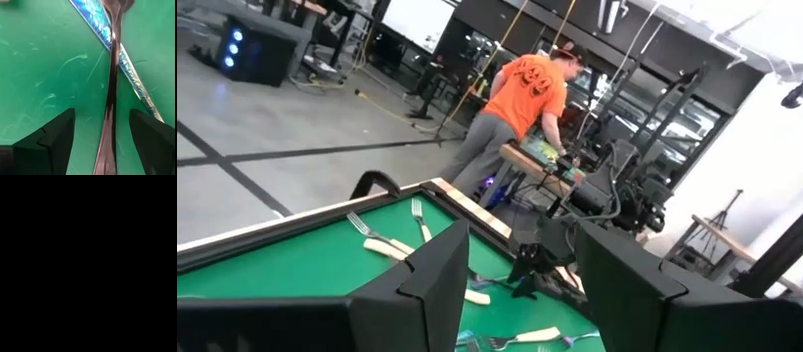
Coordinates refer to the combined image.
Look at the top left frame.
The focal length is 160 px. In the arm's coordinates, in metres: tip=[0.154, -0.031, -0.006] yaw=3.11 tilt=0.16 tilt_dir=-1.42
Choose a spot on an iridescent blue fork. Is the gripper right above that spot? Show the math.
Iridescent blue fork: at (95, 20)
Going straight down, the gripper lands at: (101, 111)
Offset right in the image ≈ -0.005 m
Offset up in the image ≈ 0.063 m
Image right, in the arm's axes = (cos(yaw), sin(yaw)) = (cos(3.11), sin(3.11)) = (-1.000, 0.032)
Image up, in the arm's axes = (-sin(yaw), cos(yaw)) = (-0.032, -1.000)
Move = offset right * image right + offset up * image up = -0.005 * (-1.000, 0.032) + 0.063 * (-0.032, -1.000) = (0.003, -0.063) m
Target = tip + move = (0.154, -0.031) + (0.003, -0.063) = (0.157, -0.094) m
Distance to move = sqrt(0.003^2 + (-0.063)^2) = 0.063 m
Lined up (within 0.02 m)? 0.063 >= 0.02, so no
